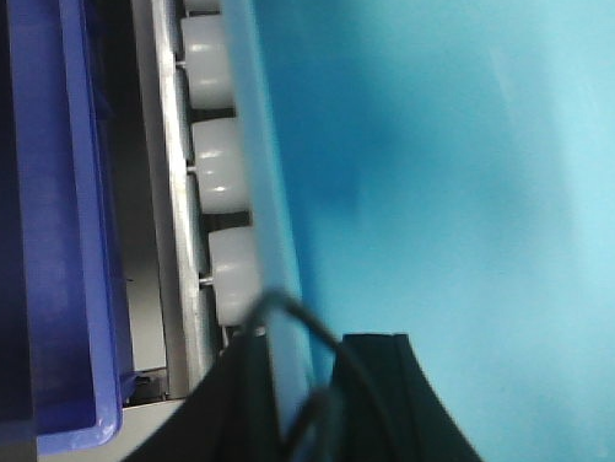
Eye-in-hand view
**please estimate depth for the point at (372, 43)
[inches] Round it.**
8 in

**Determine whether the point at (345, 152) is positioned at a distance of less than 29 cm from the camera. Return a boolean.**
true

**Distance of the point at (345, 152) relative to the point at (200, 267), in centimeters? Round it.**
7 cm

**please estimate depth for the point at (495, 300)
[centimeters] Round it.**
20 cm

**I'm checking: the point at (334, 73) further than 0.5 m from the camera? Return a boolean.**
false

